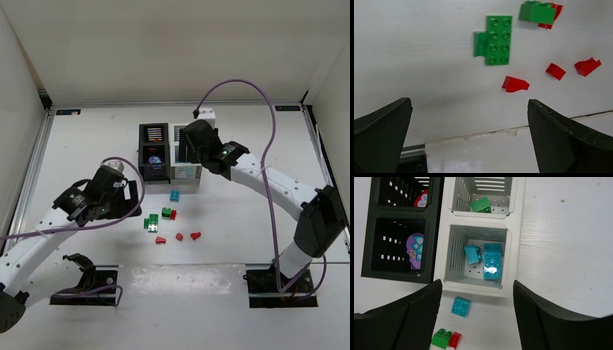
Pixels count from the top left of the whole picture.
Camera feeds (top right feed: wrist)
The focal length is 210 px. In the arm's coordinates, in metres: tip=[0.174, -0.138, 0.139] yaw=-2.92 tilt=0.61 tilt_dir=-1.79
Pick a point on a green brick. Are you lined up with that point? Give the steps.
Green brick: at (537, 12)
Going straight down, the gripper lands at: (443, 59)
Gap right in the image ≈ 0.108 m
Gap up in the image ≈ 0.059 m
Image right, in the arm's axes = (cos(yaw), sin(yaw)) = (cos(-2.92), sin(-2.92)) = (-0.976, -0.220)
Image up, in the arm's axes = (-sin(yaw), cos(yaw)) = (0.220, -0.976)
Move = gap right × image right + gap up × image up = 0.108 × (-0.976, -0.220) + 0.059 × (0.220, -0.976) = (-0.092, -0.081) m
Target = tip + move = (0.174, -0.138) + (-0.092, -0.081) = (0.082, -0.219) m
Distance to move = √((-0.092)² + (-0.081)²) = 0.123 m
Lined up (within 0.02 m)? 0.123 ≥ 0.02, so no
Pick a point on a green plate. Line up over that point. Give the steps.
Green plate: at (492, 40)
Going straight down, the gripper lands at: (443, 59)
Gap right in the image ≈ 0.062 m
Gap up in the image ≈ 0.024 m
Image right, in the arm's axes = (cos(yaw), sin(yaw)) = (cos(-2.92), sin(-2.92)) = (-0.976, -0.220)
Image up, in the arm's axes = (-sin(yaw), cos(yaw)) = (0.220, -0.976)
Move = gap right × image right + gap up × image up = 0.062 × (-0.976, -0.220) + 0.024 × (0.220, -0.976) = (-0.055, -0.037) m
Target = tip + move = (0.174, -0.138) + (-0.055, -0.037) = (0.119, -0.175) m
Distance to move = √((-0.055)² + (-0.037)²) = 0.066 m
Lined up before moving (within 0.02 m)? 0.066 ≥ 0.02, so no
